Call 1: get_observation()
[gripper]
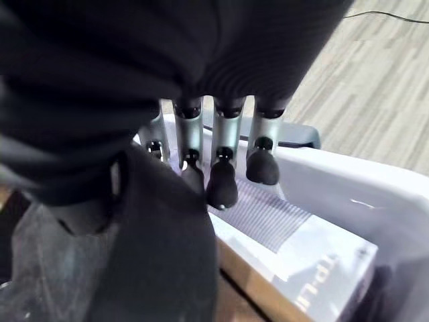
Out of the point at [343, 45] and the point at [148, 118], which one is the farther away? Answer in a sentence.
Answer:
The point at [343, 45] is more distant.
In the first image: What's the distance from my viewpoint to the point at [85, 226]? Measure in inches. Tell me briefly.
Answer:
Somewhere near 3.0 inches.
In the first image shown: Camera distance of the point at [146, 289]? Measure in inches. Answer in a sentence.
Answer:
The point at [146, 289] sits about 2.7 inches away.
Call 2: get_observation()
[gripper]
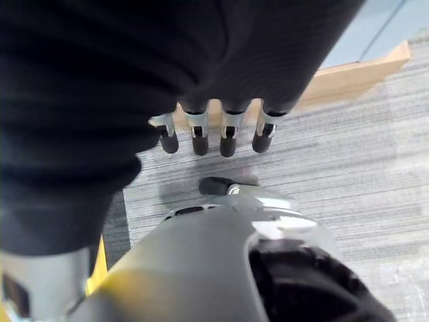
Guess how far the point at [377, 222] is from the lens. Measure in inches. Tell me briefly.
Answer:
Approximately 21.1 inches.
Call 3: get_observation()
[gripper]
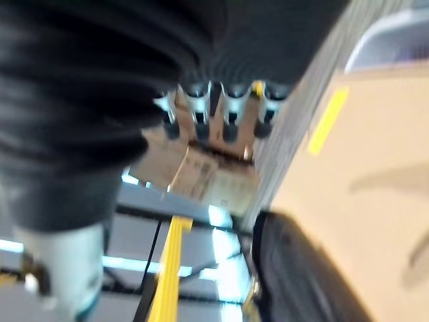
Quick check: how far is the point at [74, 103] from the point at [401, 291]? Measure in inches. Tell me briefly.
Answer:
Close to 12.3 inches.
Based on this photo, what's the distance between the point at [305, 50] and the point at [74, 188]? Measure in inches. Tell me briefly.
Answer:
3.7 inches
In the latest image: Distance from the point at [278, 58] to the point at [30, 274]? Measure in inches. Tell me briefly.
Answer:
About 6.1 inches apart.
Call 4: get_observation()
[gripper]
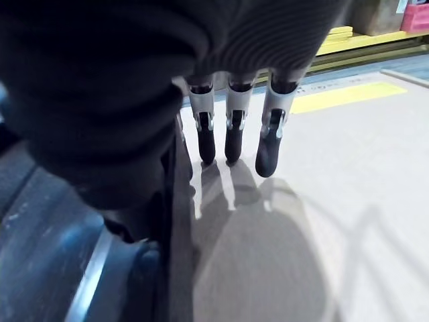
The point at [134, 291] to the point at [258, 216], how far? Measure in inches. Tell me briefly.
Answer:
Approximately 2.9 inches.
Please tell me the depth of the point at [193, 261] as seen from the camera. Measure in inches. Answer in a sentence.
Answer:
The camera is 4.0 inches from the point at [193, 261].
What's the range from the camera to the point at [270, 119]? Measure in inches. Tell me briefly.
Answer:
Maybe 4.6 inches.
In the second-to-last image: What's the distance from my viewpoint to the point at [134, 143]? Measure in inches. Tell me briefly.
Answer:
2.8 inches, roughly.
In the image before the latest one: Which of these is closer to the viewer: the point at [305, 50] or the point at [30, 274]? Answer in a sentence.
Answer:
The point at [305, 50] is in front.
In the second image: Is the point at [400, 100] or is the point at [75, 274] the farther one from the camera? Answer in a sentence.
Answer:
The point at [400, 100] sits farther back.
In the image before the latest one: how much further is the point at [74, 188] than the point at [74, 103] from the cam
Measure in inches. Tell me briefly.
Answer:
1.0 inches farther.
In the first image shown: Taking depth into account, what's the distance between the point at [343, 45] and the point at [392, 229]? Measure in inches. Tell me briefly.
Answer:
approx 42.1 inches
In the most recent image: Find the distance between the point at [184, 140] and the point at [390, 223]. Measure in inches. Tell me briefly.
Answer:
About 4.6 inches.
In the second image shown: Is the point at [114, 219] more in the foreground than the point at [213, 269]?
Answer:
nope
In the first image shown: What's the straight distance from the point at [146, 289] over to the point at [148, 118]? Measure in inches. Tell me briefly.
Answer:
Around 2.2 inches, point to point.
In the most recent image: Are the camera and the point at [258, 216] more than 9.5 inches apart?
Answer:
nope
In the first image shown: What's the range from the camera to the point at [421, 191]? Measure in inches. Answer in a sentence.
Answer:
It's roughly 7.5 inches from the lens.
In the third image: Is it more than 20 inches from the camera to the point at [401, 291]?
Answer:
nope
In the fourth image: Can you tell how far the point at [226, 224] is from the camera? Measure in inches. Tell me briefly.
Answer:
Roughly 4.7 inches.
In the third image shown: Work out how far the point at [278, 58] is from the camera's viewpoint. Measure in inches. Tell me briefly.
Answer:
Approximately 2.9 inches.
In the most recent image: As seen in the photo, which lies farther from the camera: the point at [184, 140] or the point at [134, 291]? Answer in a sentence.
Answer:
The point at [184, 140] is deeper.
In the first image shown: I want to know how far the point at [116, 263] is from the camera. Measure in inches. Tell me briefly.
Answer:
2.7 inches, roughly.
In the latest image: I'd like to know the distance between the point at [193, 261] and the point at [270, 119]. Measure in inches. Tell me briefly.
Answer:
Estimated: 3.3 inches.
